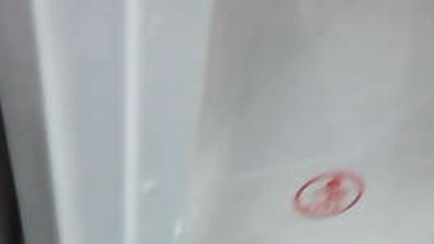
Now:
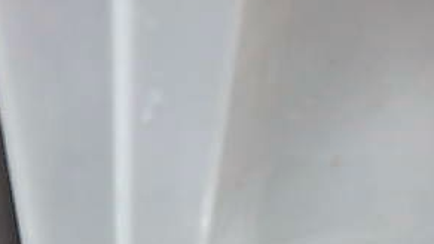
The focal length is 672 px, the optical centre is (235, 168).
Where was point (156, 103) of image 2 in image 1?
[158, 24]
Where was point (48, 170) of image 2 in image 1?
[75, 82]
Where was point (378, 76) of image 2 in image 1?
[321, 7]
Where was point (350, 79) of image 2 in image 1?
[299, 11]
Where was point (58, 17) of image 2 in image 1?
out of view
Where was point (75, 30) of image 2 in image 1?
out of view
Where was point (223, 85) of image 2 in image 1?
[206, 8]
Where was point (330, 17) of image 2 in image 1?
out of view
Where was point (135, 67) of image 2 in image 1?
out of view
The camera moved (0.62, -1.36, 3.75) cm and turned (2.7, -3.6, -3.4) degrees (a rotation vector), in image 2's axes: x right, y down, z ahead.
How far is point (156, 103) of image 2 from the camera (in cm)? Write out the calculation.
In image 1: (158, 24)
Lens distortion: small
Without the rotation = (158, 24) rotated by (-2.7, 3.6, 3.4) degrees = (209, 54)
Shift in x = 209 - 156 = 53 px
Pixels from centre = 209 - 235 = -26 px
Depth = (focal length * move right - pixels from centre * move ahead) / shift = (672 * 0.62 - (-26) * 3.75) / 53 = (416.64 - (-97.5)) / 53 = 514.14 / 53 = 9.7 cm
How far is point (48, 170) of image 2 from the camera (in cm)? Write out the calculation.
In image 1: (75, 82)
Lens distortion: small
Without the rotation = (75, 82) rotated by (-2.7, 3.6, 3.4) degrees = (124, 107)
Shift in x = 124 - 48 = 76 px
Pixels from centre = 124 - 235 = -111 px
Depth = (focal length * move right - pixels from centre * move ahead) / shift = (672 * 0.62 - (-111) * 3.75) / 76 = (416.64 - (-416.25)) / 76 = 832.89 / 76 = 11.0 cm
